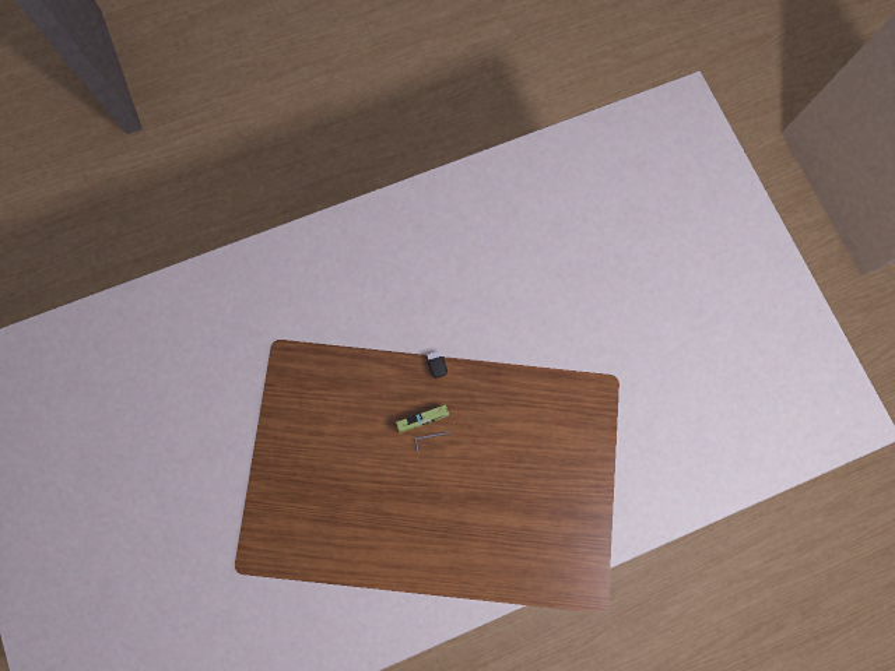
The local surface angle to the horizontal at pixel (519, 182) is 0 deg.
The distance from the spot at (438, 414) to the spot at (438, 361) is 9.2 cm.
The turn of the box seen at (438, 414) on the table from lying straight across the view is 20 deg.
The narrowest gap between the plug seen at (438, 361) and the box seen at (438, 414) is 5.0 cm.
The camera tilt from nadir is 13 deg.
